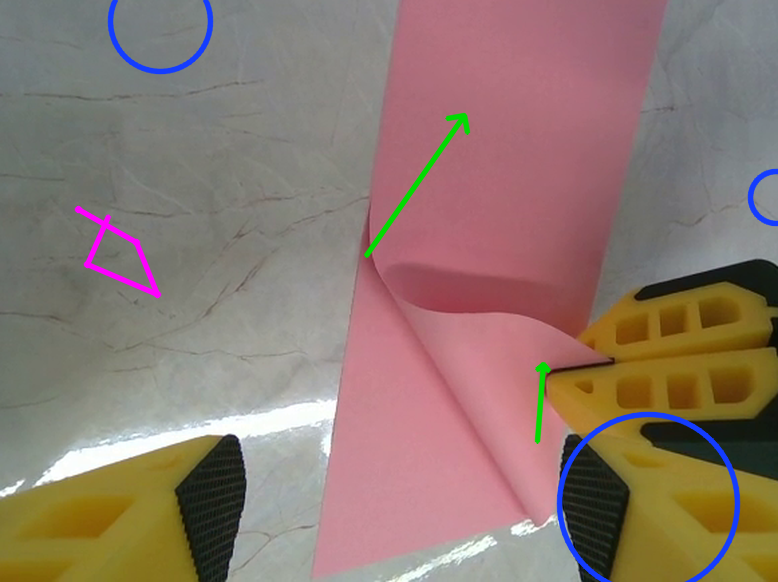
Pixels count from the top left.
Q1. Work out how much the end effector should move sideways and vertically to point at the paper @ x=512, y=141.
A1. Shift 3.4 centimeters to the right and 3.6 centimeters up.

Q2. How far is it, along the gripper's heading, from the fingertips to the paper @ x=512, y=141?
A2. It's 9.1 centimeters.

